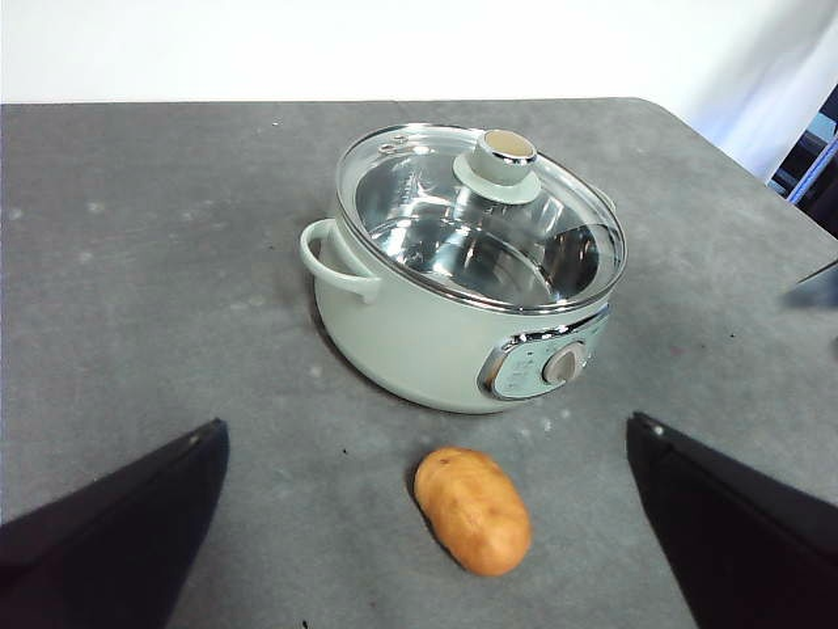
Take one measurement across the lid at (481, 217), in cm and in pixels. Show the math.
Actual span ≈ 23.7 cm
Opposite edges: (339, 200), (622, 235)
Apparent span = √((622 - 339)² + (235 - 200)²) = 285 px
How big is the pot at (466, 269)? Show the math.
Actual span ≈ 21.7 cm
Opposite edges: (336, 202), (598, 337)
Apparent span = √((598 - 336)² + (337 - 202)²) = 295 px
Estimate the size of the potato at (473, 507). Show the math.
Actual span ≈ 9.1 cm
Opposite edges: (441, 448), (508, 570)
Apparent span = √((508 - 441)² + (570 - 448)²) = 139 px
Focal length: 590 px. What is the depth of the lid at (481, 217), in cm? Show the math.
Distance = focal length · actual span / apparent span = 590 · 23.7 / 285 = 49.1 cm
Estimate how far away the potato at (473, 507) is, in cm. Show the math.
Distance = focal length · actual span / apparent span = 590 · 9.1 / 139 = 38.6 cm
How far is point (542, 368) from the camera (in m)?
0.43
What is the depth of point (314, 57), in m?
0.78
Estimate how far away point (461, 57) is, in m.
0.89
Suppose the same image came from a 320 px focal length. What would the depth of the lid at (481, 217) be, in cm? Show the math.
Distance = focal length · actual span / apparent span = 320 · 23.7 / 285 = 26.6 cm
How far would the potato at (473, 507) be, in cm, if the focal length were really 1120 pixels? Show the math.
Distance = focal length · actual span / apparent span = 1120 · 9.1 / 139 = 73.3 cm
